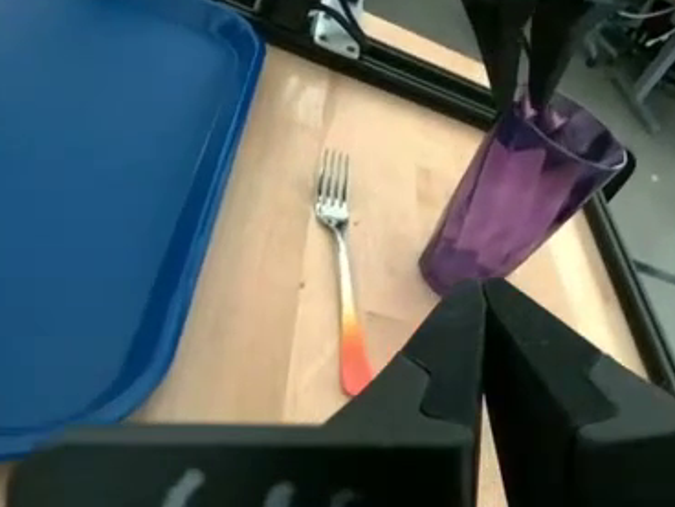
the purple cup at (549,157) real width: 7 centimeters
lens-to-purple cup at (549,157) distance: 35 centimeters
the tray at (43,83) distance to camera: 40 centimeters
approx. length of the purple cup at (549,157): 16 centimeters
